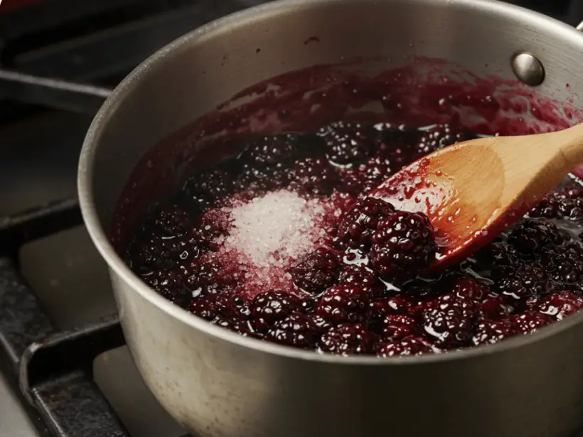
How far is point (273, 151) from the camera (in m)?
0.64
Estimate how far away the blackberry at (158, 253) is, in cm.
60.3
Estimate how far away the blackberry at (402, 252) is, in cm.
57.9
